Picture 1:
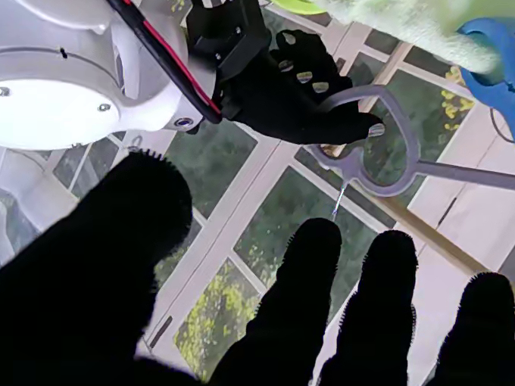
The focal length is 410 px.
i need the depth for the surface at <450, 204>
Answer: The surface at <450, 204> sits about 48.7 centimetres away.
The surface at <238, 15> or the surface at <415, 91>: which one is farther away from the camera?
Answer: Looks like the surface at <415, 91>.
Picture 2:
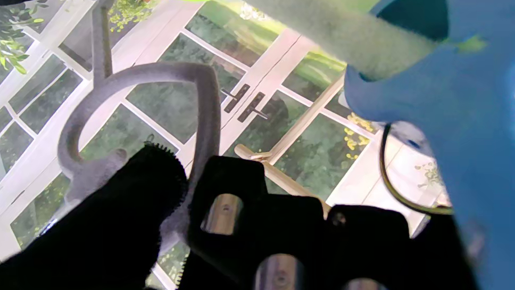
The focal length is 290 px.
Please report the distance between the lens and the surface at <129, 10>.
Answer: It's roughly 78.5 centimetres from the lens.
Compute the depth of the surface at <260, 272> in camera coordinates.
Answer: Depth: 6.3 centimetres.
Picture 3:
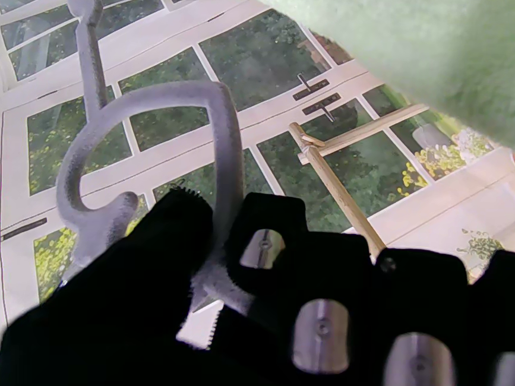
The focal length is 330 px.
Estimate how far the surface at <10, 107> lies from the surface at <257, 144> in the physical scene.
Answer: My estimate is 52.2 centimetres.
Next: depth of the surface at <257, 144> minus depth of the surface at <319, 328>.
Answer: 50.3 centimetres more distance.
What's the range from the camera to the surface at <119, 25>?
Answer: About 78.1 centimetres.
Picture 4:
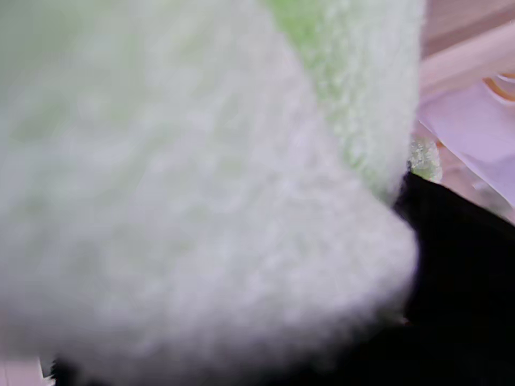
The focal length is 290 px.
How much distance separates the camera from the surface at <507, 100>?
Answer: That's 50.7 centimetres.
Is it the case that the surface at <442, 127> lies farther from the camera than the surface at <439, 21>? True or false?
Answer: true
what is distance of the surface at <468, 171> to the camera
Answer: Roughly 48.3 centimetres from the viewpoint.
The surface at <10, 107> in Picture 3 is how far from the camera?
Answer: I'd estimate 72.4 centimetres.
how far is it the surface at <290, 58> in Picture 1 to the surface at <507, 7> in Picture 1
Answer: Approximately 16.3 centimetres.
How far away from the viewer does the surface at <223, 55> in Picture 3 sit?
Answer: It's roughly 68.1 centimetres from the lens.
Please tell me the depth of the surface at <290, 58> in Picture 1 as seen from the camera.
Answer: I'd say 33.5 centimetres.
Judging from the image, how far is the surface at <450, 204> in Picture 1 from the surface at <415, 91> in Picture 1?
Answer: About 16.3 centimetres, straight-line.
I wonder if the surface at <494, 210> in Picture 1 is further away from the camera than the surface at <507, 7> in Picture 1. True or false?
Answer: true
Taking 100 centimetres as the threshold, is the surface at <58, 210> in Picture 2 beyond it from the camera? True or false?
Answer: false
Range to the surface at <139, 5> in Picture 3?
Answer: The surface at <139, 5> in Picture 3 sits about 80.1 centimetres away.
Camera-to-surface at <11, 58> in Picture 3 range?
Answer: The surface at <11, 58> in Picture 3 sits about 79.1 centimetres away.
